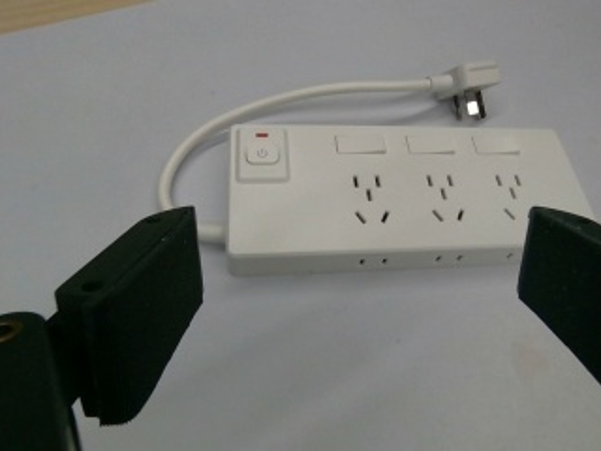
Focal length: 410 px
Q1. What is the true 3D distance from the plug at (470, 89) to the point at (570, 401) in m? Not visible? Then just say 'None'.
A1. 0.202 metres

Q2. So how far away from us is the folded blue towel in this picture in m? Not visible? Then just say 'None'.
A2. None

